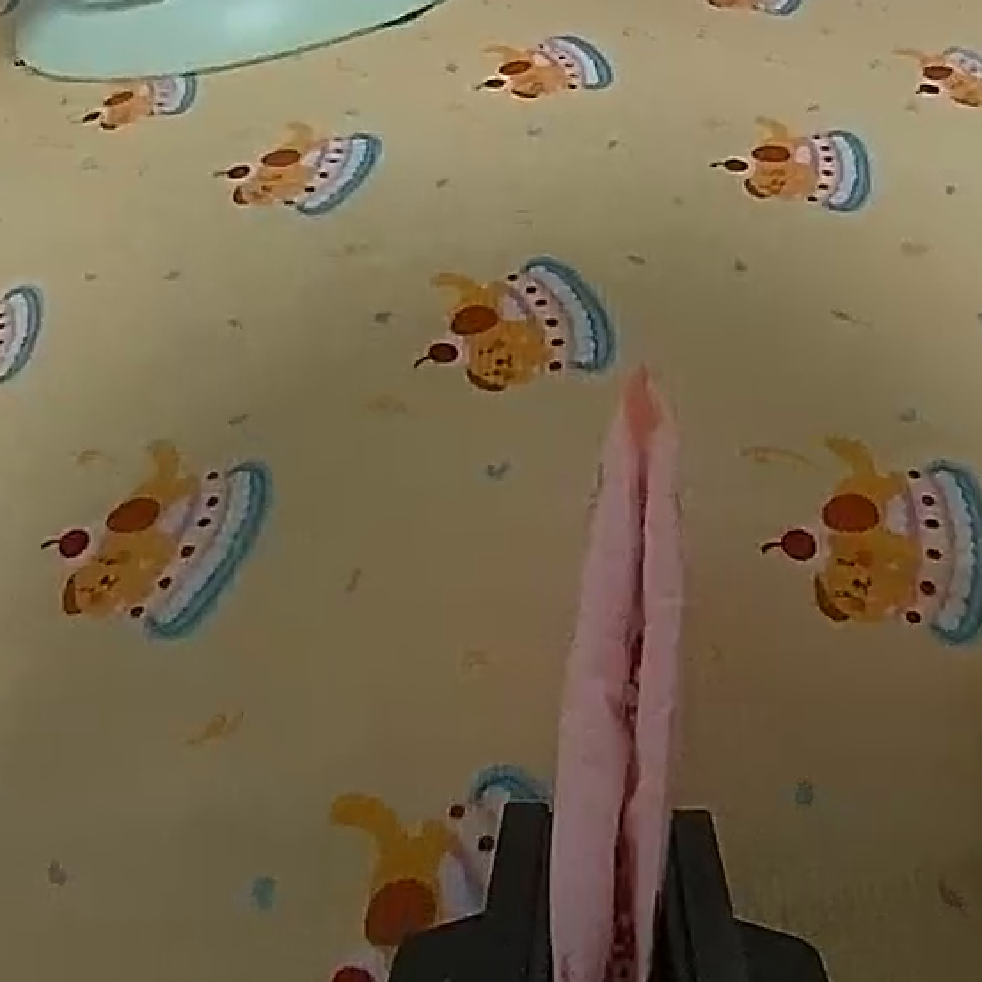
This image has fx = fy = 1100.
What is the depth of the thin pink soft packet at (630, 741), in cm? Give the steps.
Actual size ≈ 1.0 cm
Edges: (560, 737), (672, 744)
Size in the image = √((672 − 560)² + (744 − 737)²) = 112 px
Depth = focal length × actual size ÷ size in the image = 1100 × 1.0 ÷ 112 = 9.8 cm
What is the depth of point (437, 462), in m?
0.178
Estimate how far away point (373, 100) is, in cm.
26.6
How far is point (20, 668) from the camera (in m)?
0.151
